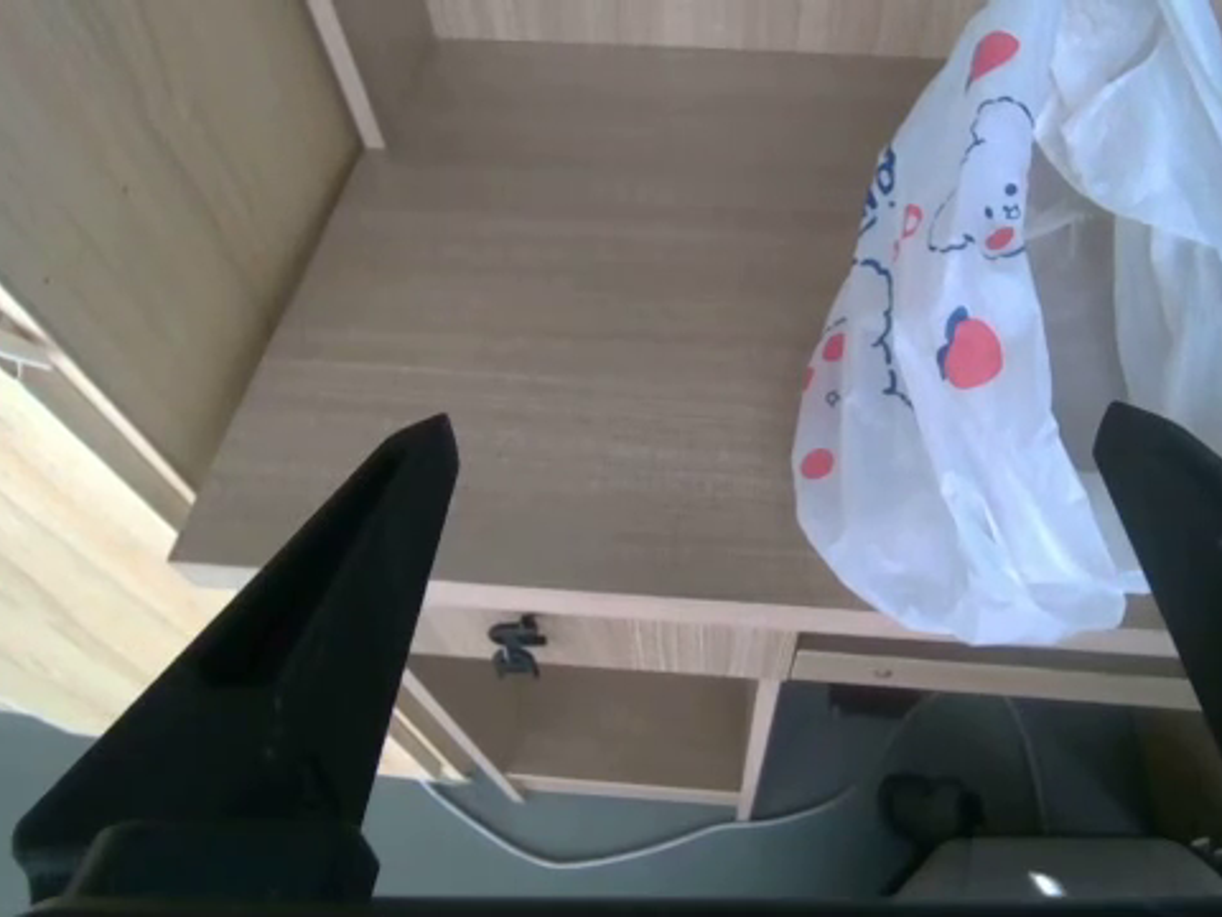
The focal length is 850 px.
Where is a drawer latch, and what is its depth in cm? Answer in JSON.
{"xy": [518, 635], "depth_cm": 45.5}
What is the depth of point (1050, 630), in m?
0.346
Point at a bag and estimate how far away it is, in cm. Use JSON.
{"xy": [1070, 225], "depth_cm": 52.3}
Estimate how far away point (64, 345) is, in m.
0.387
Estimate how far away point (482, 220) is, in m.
0.563
